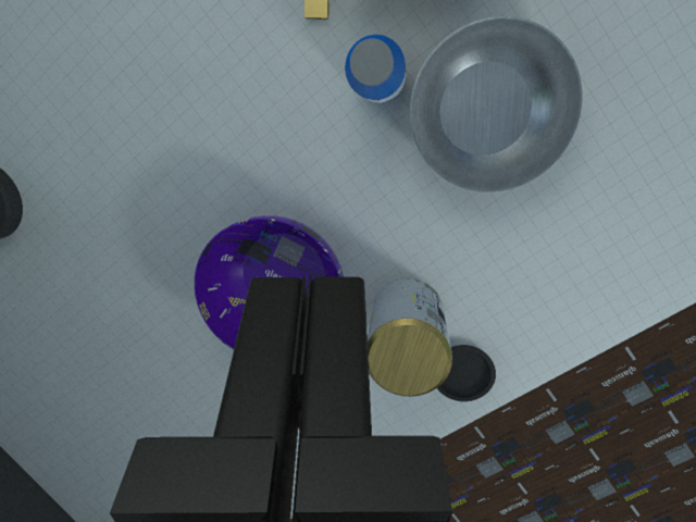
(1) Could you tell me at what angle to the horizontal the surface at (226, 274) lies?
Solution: 51 deg
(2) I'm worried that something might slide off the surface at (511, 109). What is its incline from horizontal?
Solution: 0 deg
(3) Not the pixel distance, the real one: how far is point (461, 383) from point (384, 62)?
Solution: 0.35 m
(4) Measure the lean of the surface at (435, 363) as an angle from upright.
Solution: 90 deg
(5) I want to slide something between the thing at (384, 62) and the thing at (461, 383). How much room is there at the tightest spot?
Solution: 0.26 m
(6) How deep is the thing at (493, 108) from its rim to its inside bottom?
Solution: 0.05 m
